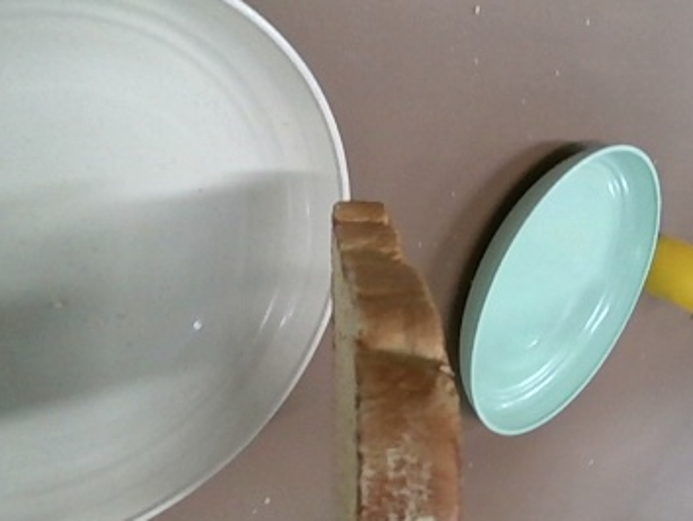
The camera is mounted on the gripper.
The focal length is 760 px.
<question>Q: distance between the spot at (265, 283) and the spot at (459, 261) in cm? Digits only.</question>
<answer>14.6</answer>
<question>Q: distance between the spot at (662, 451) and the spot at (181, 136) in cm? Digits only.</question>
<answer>80.7</answer>
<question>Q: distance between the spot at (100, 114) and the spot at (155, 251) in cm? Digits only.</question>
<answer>5.3</answer>
